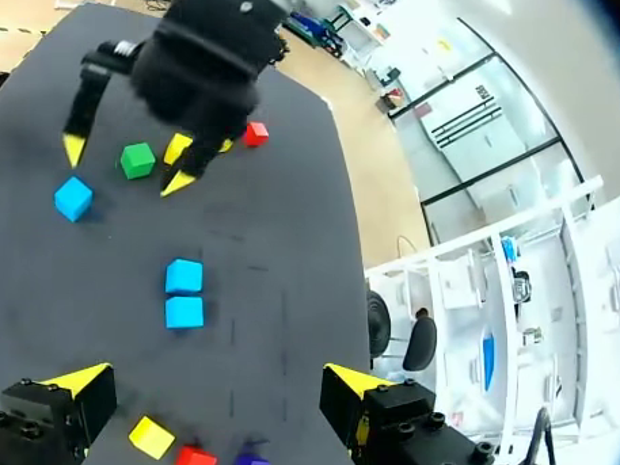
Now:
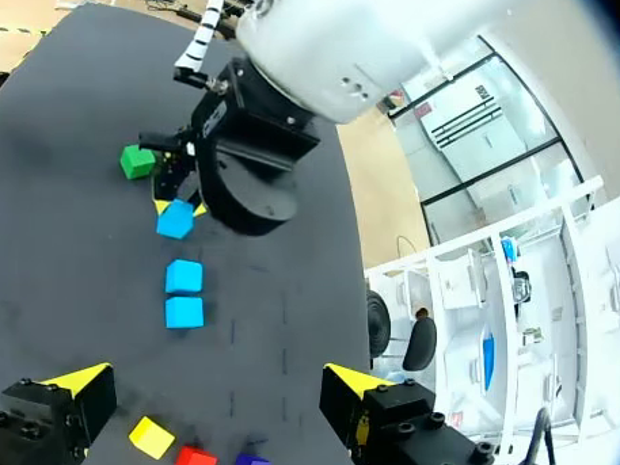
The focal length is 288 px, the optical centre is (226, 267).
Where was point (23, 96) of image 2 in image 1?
[22, 97]
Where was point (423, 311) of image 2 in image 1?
[423, 311]
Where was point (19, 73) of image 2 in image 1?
[19, 73]
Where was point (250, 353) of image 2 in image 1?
[250, 352]
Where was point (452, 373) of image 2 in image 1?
[452, 373]
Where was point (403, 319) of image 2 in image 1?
[403, 319]
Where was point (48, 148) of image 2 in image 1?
[47, 148]
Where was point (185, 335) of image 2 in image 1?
[184, 335]
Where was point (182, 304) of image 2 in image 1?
[182, 304]
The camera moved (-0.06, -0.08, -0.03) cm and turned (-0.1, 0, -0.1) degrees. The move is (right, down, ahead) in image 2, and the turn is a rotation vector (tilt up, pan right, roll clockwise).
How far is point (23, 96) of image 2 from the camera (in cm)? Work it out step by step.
Same point in image 1: (22, 97)
Lens distortion: too large to triangulate
Estimated depth ≈ 26.7 cm
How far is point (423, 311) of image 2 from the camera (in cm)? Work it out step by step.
Same point in image 1: (423, 311)
Lens distortion: too large to triangulate
Estimated depth ≈ 122.0 cm
